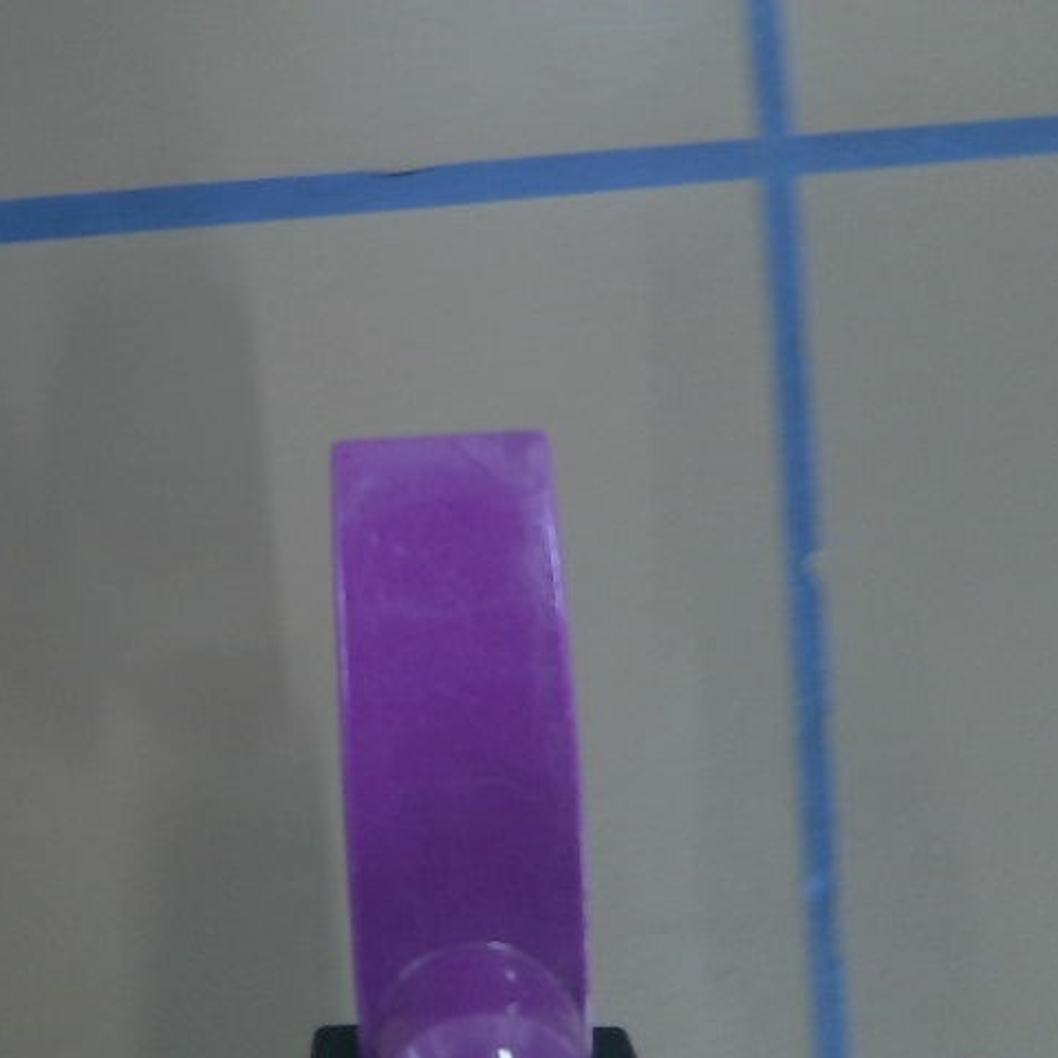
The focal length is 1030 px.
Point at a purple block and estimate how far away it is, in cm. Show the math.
Pixel: (430, 979)
Opposite edges: (345, 754), (577, 743)
Size in the image = sqrt((577 - 345)^2 + (754 - 743)^2) = 232 px
True size: about 3.4 cm
Depth = focal length * true size / size in the image = 1030 * 3.4 / 232 = 15.1 cm
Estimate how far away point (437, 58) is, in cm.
24.7
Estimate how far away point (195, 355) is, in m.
0.243
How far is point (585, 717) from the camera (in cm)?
25.7
